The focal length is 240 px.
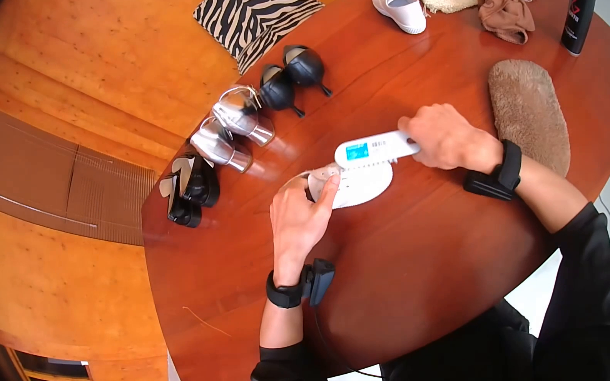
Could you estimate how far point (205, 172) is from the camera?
0.509 m

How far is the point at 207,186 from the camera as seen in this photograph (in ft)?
1.672

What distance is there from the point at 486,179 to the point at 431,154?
78mm

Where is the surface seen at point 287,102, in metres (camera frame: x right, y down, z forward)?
(-0.031, -0.148, 0.381)

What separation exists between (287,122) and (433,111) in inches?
11.87

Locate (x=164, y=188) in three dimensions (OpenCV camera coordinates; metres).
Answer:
(-0.370, 0.000, 0.543)

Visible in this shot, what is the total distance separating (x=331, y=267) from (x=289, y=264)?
68 mm

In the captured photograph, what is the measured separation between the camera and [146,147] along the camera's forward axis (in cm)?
161.2

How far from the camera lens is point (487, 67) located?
271 mm

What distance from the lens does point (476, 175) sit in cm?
22.2

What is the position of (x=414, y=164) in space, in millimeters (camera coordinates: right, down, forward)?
(158, -37, 314)

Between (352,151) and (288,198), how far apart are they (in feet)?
0.345

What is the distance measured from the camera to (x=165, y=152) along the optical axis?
1717 millimetres

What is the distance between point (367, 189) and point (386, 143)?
0.244 ft

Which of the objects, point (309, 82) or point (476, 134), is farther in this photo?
point (309, 82)

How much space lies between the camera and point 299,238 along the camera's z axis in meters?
0.261

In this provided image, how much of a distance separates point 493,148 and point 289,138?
366mm

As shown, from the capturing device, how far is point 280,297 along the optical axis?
261 millimetres

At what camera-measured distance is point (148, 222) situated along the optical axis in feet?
2.412
